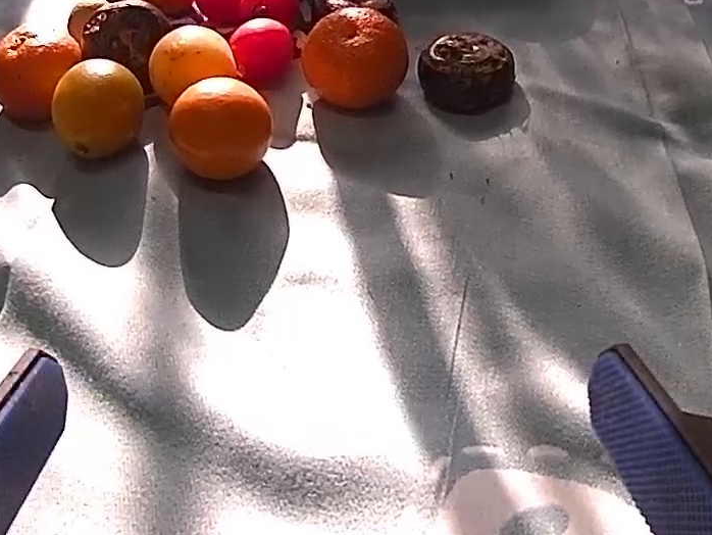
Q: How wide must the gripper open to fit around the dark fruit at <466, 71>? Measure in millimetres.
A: 42 mm
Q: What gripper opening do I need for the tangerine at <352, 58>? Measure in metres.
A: 0.044 m
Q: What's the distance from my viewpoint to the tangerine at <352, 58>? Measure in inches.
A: 9.9 in
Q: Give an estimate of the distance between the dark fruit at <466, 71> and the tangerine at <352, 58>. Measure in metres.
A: 0.049 m
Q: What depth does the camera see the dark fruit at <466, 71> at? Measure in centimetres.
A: 25.7 cm
